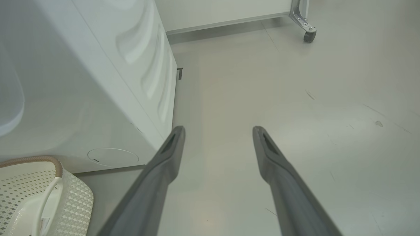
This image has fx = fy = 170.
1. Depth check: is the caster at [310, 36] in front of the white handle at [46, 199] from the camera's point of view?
no
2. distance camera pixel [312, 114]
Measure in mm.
523
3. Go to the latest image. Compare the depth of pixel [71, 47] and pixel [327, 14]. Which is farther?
pixel [327, 14]
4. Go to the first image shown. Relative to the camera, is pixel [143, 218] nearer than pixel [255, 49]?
yes
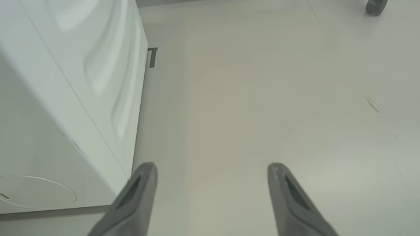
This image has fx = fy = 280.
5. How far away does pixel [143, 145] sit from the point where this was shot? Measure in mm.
549
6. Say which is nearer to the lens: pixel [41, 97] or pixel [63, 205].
pixel [41, 97]
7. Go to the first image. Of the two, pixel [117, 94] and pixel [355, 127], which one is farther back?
pixel [355, 127]
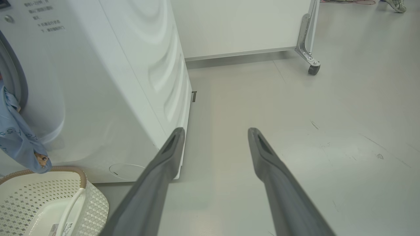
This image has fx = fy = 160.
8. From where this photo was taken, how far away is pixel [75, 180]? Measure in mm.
413
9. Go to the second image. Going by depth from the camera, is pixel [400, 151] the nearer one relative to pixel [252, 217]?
no
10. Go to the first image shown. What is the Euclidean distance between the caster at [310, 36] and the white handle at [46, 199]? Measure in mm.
1010
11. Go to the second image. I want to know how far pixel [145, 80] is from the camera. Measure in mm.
707
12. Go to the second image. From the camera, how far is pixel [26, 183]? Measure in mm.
351
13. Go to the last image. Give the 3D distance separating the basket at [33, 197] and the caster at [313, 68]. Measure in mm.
1170
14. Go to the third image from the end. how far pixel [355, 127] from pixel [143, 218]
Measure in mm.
594
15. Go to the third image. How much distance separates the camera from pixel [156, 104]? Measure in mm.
345
